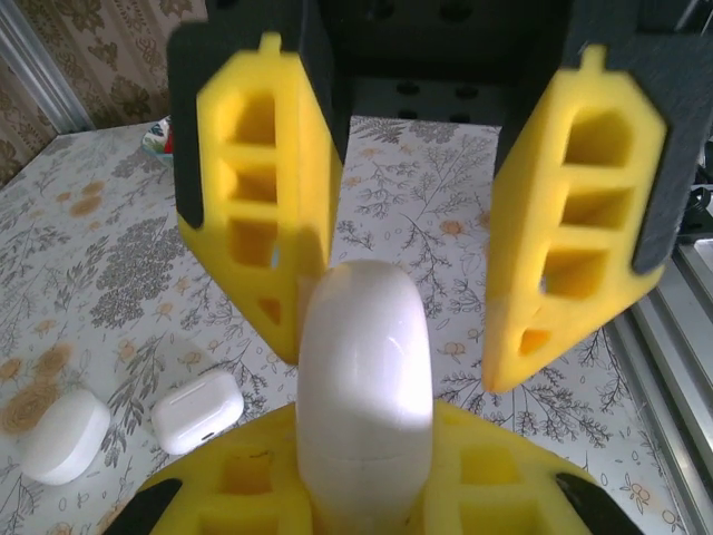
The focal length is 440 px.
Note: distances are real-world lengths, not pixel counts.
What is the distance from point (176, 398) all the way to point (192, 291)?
0.13 meters

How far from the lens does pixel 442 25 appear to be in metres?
0.10

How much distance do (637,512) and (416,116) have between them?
0.762 ft

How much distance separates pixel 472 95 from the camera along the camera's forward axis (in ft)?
0.39

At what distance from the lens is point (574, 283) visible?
0.09 m

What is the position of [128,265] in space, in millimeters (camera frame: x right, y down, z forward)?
(-234, -2, 436)

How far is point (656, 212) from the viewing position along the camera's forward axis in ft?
0.25

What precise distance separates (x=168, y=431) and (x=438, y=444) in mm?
259

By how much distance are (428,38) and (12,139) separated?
2.559 ft

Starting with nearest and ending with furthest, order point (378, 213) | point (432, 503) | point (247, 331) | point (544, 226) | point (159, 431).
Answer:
point (432, 503) → point (544, 226) → point (159, 431) → point (247, 331) → point (378, 213)

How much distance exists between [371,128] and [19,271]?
0.43 metres

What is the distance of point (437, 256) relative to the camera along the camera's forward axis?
37.3 cm

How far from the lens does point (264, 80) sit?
0.08 meters

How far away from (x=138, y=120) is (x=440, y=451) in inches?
32.89

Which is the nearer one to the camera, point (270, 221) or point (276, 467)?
point (276, 467)

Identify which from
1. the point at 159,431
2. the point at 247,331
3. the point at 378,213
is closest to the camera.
the point at 159,431

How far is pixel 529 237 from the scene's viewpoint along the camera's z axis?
78mm

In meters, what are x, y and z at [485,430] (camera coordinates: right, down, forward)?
(0.021, 0.028, 0.074)

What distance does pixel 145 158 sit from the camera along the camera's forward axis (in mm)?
594

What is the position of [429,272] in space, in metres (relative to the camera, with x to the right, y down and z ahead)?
(0.057, 0.004, 0.362)

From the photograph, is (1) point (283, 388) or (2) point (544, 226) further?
(1) point (283, 388)

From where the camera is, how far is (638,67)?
0.229 feet

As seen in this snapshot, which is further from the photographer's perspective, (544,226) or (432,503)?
(544,226)
